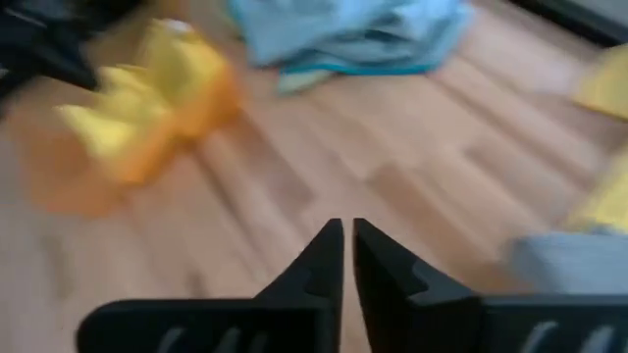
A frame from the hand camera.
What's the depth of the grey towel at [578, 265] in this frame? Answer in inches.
The distance from the camera to the grey towel at [578, 265] is 10.1 inches.
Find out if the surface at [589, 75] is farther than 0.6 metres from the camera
nope
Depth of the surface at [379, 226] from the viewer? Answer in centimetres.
Seen from the camera, the surface at [379, 226] lies at a depth of 31.0 centimetres.
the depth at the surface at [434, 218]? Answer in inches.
The estimated depth of the surface at [434, 218] from the camera is 11.9 inches.
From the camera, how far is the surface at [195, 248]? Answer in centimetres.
Relative to the camera, the surface at [195, 248] sits at a depth of 34.4 centimetres.
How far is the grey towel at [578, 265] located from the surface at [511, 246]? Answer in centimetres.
Going straight from the grey towel at [578, 265] to the surface at [511, 246] covers 4.8 centimetres.
